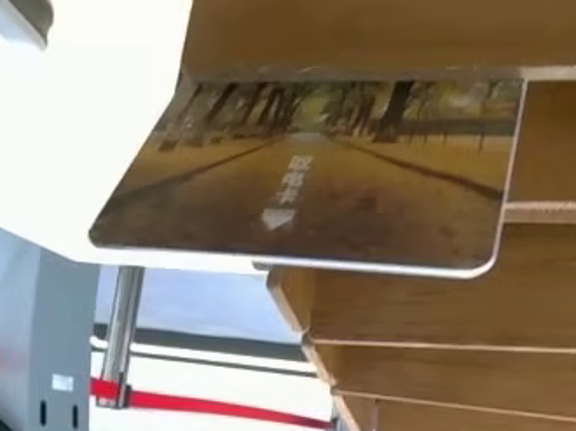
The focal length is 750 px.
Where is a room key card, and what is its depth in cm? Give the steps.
Pixel: (315, 171)
Opposite edges: (138, 155), (504, 180)
Span in pixels = √((504 - 138)² + (180 - 155)²) = 367 px
Actual span ≈ 5.2 cm
Depth = focal length × actual span / span in pixels = 750 × 5.2 / 367 = 10.6 cm
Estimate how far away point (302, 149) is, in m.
0.10
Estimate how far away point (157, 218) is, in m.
0.10
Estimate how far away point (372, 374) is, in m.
0.20
